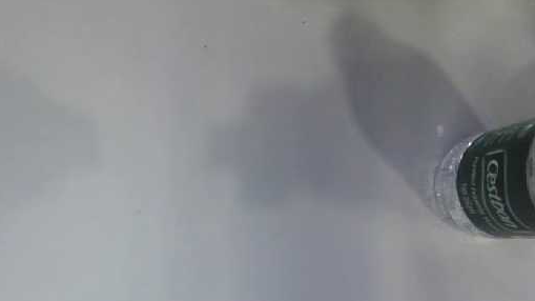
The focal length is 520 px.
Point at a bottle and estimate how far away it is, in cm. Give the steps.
Position in the image: (513, 180)
Edges: (510, 126), (510, 236)
Apparent span = 236 - 126 = 110 px
True span ~ 5.4 cm
Distance = focal length * true span / apparent span = 520 * 5.4 / 110 = 25.5 cm
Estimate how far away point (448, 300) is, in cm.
30.5
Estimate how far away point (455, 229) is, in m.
0.31
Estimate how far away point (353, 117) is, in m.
0.30
